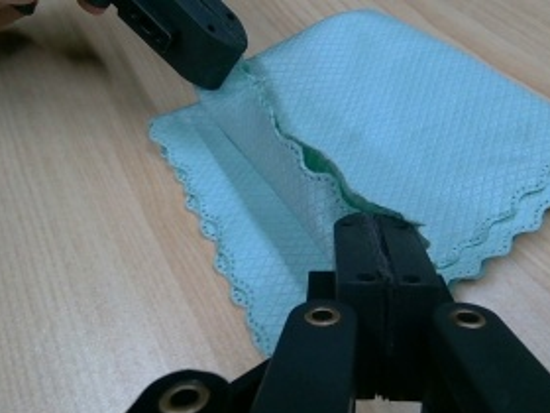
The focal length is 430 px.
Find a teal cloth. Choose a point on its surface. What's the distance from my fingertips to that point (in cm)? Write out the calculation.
Where the fingertips would meet: at (369, 260), depth ≈ 11.2 cm
Teal cloth: at (362, 120), depth ≈ 15.0 cm
Ahead = object depth - fingertip depth = 15.0 - 11.2 = 3.8 cm
Right of the fingertips ≈ 0.1 cm
Down from the fingertips ≈ -4.7 cm
Straight-line distance = √(ahead² + right² + down²) = √(3.8² + 0.1² + (-4.7)²) = 6.0 cm
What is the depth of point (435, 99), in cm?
14.8
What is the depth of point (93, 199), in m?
0.152
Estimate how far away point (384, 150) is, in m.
0.143
